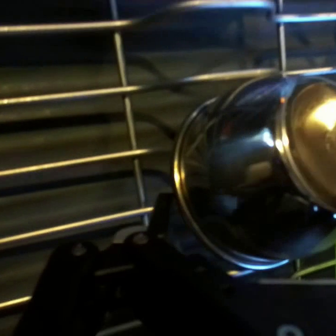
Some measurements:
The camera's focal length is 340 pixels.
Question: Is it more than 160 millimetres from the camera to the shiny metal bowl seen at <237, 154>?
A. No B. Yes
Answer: A

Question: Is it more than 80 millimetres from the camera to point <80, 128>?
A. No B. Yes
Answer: B

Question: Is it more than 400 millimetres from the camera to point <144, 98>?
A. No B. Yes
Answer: A

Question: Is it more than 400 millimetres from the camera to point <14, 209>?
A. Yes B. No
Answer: B

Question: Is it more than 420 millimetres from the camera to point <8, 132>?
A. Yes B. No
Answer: B

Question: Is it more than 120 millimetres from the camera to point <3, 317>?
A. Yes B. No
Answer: A

